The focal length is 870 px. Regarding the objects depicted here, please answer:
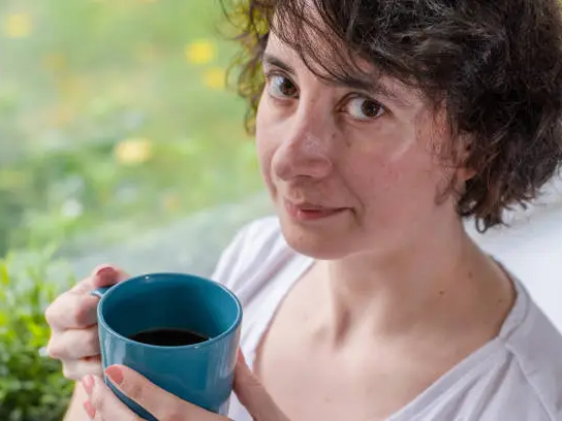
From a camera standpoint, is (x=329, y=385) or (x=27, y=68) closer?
(x=329, y=385)

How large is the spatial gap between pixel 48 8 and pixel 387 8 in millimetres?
652

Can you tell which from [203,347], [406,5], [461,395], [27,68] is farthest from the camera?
[27,68]

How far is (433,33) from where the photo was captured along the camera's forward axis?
79 centimetres

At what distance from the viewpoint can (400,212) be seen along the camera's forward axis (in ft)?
2.94

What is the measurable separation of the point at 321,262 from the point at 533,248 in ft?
1.61

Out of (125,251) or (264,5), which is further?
(125,251)

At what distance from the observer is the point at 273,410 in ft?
2.72

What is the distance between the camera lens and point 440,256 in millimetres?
1005

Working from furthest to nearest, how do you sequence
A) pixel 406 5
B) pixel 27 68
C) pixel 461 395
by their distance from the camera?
1. pixel 27 68
2. pixel 461 395
3. pixel 406 5

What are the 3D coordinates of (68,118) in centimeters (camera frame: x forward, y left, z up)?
(138, 34, 15)

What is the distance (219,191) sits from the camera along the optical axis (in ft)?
5.24

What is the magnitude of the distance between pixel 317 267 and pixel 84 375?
1.34ft

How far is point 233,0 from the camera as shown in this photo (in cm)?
116

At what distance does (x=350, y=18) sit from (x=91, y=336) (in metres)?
0.39

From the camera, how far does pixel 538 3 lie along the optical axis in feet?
2.86

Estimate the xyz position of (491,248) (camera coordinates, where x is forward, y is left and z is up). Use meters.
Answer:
(1.50, -0.36, -0.07)

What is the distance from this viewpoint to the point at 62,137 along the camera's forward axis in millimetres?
1390

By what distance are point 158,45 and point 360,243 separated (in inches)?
26.1

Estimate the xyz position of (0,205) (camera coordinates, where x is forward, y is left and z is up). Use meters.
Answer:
(1.37, 0.44, 0.01)

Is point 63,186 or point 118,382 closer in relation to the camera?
point 118,382

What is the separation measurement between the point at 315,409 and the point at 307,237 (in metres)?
0.26

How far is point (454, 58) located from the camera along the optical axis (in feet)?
2.68
